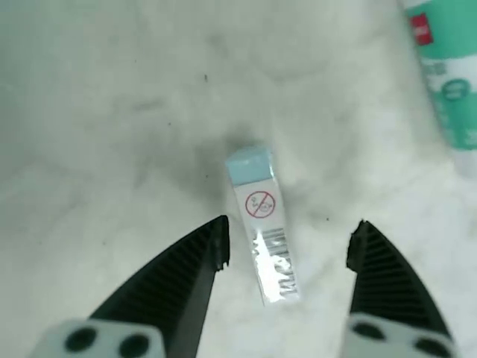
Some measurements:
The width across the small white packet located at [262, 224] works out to 1.4 centimeters.
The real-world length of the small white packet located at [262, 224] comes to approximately 6.0 centimeters.
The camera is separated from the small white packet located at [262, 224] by 11.8 centimeters.
